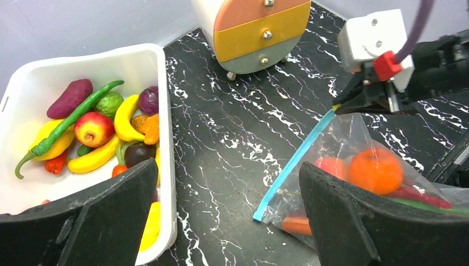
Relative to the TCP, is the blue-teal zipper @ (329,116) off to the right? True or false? true
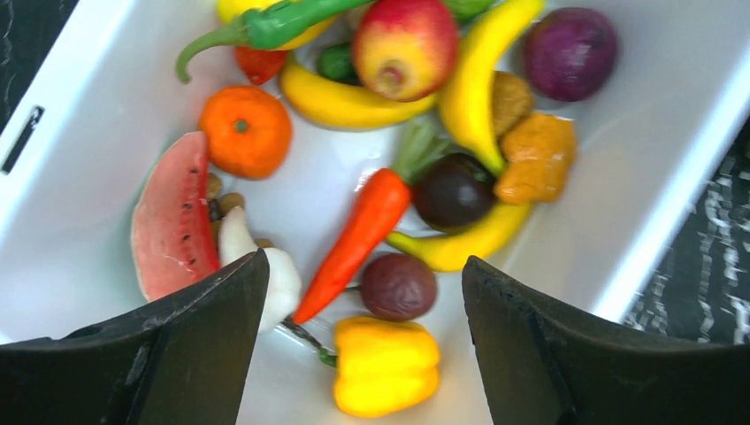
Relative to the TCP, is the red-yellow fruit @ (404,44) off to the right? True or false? true
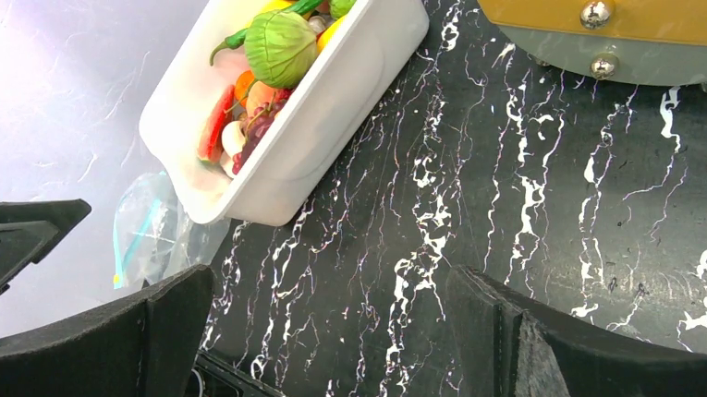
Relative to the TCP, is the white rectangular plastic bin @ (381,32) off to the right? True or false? true
